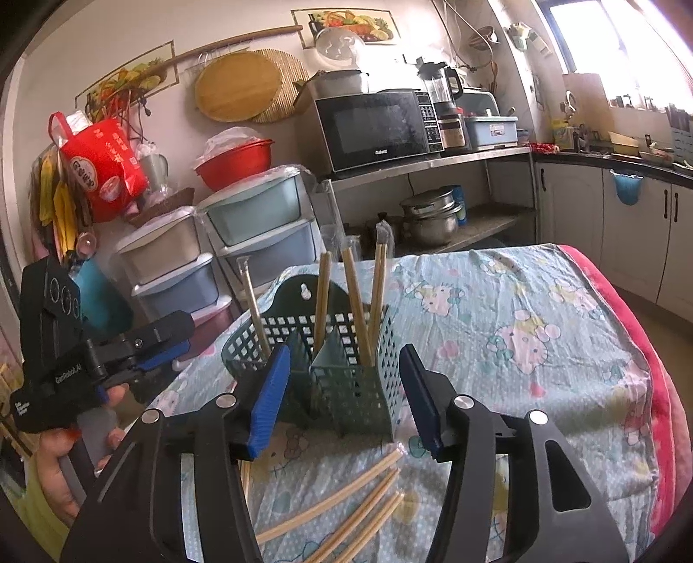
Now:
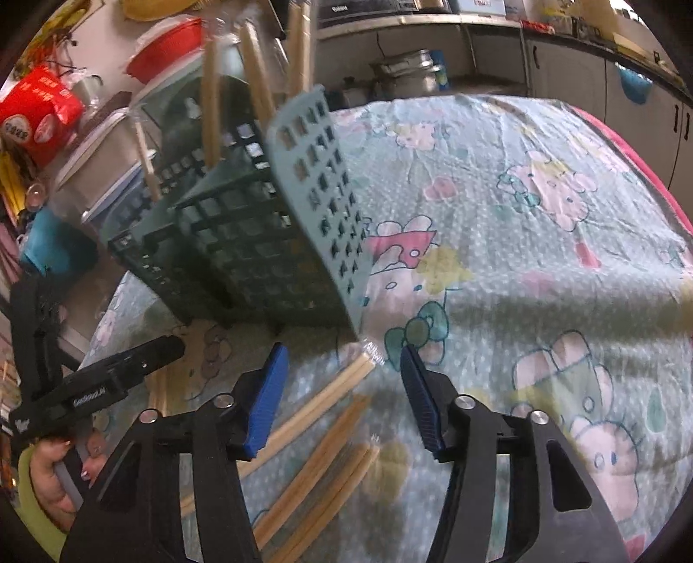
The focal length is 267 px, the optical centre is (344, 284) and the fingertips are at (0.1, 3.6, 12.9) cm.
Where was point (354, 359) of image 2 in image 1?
[391, 451]
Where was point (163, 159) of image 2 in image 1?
[270, 311]
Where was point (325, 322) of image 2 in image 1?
[374, 432]
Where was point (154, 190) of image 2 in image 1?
[259, 328]
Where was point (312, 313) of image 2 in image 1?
[368, 427]
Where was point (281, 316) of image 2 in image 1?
[349, 426]
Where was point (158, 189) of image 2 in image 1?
[262, 328]
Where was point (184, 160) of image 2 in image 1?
[290, 319]
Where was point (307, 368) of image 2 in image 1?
[363, 455]
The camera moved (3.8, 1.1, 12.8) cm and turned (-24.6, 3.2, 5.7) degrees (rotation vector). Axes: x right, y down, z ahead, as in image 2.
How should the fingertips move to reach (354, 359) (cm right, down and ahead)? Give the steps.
Match in image 1: (391, 451)
Lens distortion: too large to triangulate
Depth ~ 14.2 cm
Right of the camera = (x - centre x) * depth / focal length = (354 - 344) * 14.2 / 267 = 0.5 cm
Down from the camera = (y - centre y) * depth / focal length = (359 - 284) * 14.2 / 267 = 4.0 cm
Offset = (right, down, depth) - fingertips = (0.5, 4.0, 14.2) - (0.1, 3.6, 12.9) = (0.4, 0.4, 1.3) cm
Would the fingertips close on that exact spot? maybe
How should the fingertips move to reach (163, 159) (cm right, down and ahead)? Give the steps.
Match in image 1: (270, 311)
Lens distortion: too large to triangulate
Depth ~ 15.6 cm
Right of the camera ~ -14.2 cm
Down from the camera ~ -9.8 cm
Offset = (right, down, depth) - fingertips = (-14.2, -9.8, 15.6) - (0.1, 3.6, 12.9) = (-14.3, -13.4, 2.7) cm
Would the fingertips close on that exact spot? no
